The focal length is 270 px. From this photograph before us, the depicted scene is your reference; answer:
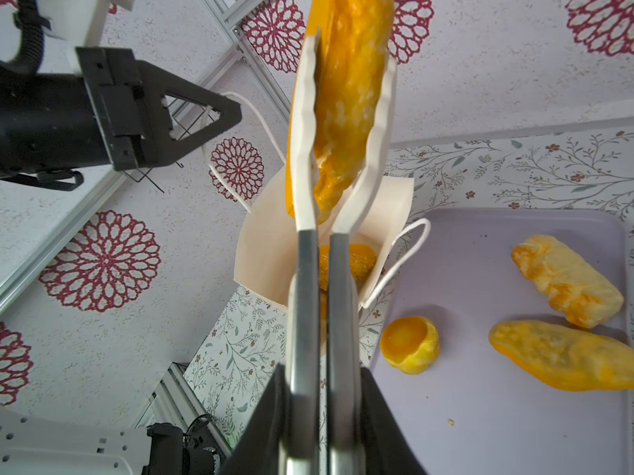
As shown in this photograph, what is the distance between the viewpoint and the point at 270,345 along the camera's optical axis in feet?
1.850

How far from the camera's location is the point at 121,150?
0.546ft

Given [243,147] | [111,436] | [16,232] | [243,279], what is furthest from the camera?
[243,147]

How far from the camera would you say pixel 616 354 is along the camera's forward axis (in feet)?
0.826

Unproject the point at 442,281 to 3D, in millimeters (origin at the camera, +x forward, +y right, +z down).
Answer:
(428, 203, 67)

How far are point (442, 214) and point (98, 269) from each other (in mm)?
721

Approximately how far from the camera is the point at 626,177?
0.362 metres

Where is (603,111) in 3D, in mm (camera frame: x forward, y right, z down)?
(435, 489, -202)

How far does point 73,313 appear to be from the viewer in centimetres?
57.0

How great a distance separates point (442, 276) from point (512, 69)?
0.372 m

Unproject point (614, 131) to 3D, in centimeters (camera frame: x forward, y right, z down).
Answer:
(40.3, 47.0, -15.7)

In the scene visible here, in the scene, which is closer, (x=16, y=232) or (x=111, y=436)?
(x=111, y=436)

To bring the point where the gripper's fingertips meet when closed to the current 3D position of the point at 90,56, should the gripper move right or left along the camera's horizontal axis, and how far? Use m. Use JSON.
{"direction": "left", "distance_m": 0.129}

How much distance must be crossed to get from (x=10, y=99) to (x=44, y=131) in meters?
0.022

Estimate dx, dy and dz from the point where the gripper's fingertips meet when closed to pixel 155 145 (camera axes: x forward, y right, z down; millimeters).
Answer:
(101, -120, -112)

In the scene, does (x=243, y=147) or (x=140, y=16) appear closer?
(x=140, y=16)

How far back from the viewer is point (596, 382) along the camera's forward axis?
0.827ft

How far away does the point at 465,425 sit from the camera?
1.047ft

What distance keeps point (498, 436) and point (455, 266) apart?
0.211m

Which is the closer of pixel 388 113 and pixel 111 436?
pixel 388 113

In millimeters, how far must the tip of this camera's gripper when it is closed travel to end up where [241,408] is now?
516

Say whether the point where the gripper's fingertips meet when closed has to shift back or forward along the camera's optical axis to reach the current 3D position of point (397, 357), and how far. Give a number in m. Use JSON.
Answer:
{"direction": "forward", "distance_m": 0.260}

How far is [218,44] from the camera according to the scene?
68.7 cm

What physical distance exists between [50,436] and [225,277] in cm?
49.6

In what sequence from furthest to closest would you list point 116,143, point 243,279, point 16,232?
1. point 16,232
2. point 243,279
3. point 116,143

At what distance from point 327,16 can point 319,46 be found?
0.40 inches

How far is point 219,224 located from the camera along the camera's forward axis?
0.758 metres
